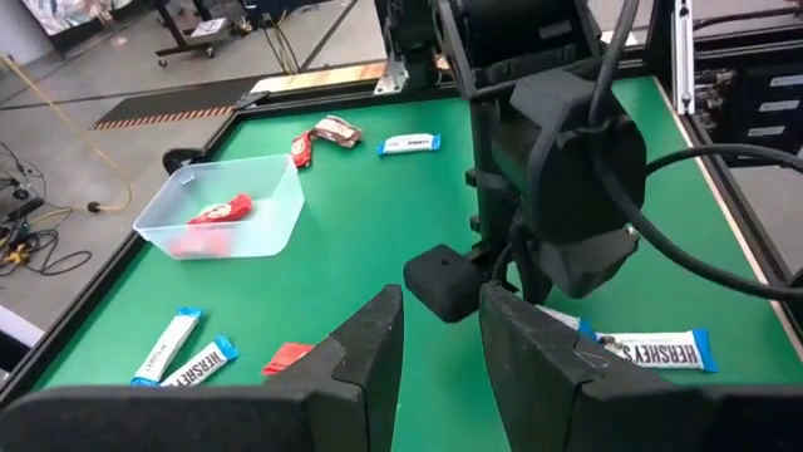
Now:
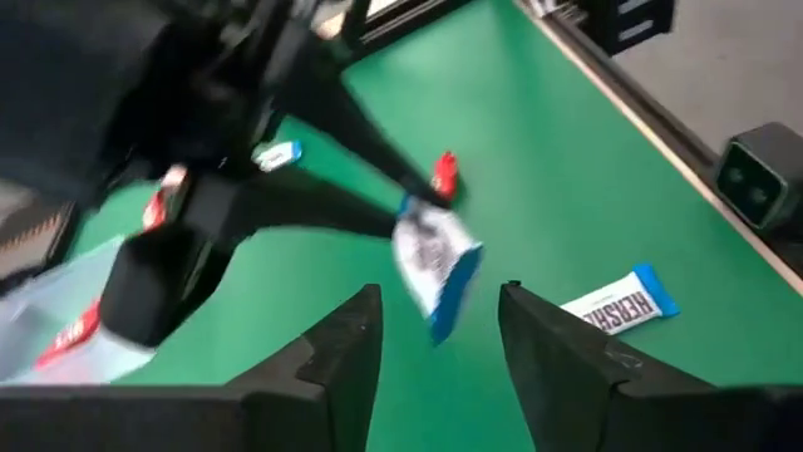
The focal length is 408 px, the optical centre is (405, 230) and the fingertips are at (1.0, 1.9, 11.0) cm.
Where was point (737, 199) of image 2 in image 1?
[796, 312]
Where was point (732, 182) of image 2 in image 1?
[796, 297]
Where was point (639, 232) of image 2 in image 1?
[705, 307]
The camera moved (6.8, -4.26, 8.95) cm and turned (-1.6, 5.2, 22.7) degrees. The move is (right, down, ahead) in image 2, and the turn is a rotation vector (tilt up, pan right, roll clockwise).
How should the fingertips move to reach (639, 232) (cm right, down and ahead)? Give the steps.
In image 1: (705, 307)
Lens distortion: small
Corrected for the turn = (705, 307) rotated by (1.6, -5.2, -22.7) degrees = (656, 184)
Shift in y = 184 - 232 = -48 px
Pixels from centre = 184 - 230 = -46 px
Depth = (focal length * move down - pixels from centre * move ahead) / shift = (408 * (-4.26) - (-46) * 8.95) / (-48) = (-1738.08 - (-411.7)) / (-48) = -1326.38 / (-48) = 27.6 cm
Right of the camera ~ 16.0 cm
Down from the camera ~ 0.2 cm
Offset = (right, down, depth) - fingertips = (16.0, 0.2, 27.6) - (1.0, 1.9, 11.0) = (15.0, -1.7, 16.6) cm
Would the fingertips close on that exact spot? no
